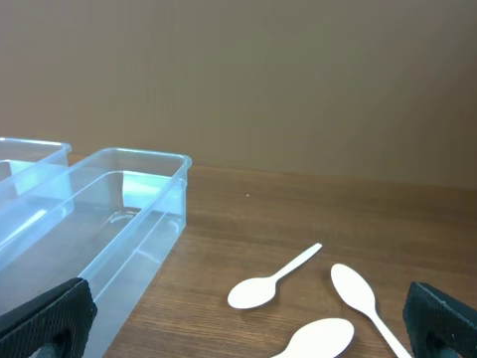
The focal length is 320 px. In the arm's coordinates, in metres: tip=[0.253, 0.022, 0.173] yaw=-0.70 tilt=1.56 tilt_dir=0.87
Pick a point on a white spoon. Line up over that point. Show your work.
White spoon: at (354, 289)
Where the gripper would land: below the image
Gap right in the image ≈ 0.122 m
Gap up in the image ≈ 0.192 m
Image right, in the arm's axes = (cos(yaw), sin(yaw)) = (cos(-0.70), sin(-0.70)) = (0.765, -0.644)
Image up, in the arm's axes = (-sin(yaw), cos(yaw)) = (0.644, 0.765)
Move = gap right × image right + gap up × image up = 0.122 × (0.765, -0.644) + 0.192 × (0.644, 0.765) = (0.217, 0.068) m
New position = tip + move = (0.253, 0.022) + (0.217, 0.068) = (0.470, 0.090) m
Length of the move = √(0.217² + 0.068²) = 0.227 m
Already lined up (within 0.02 m)? 0.227 ≥ 0.02, so no
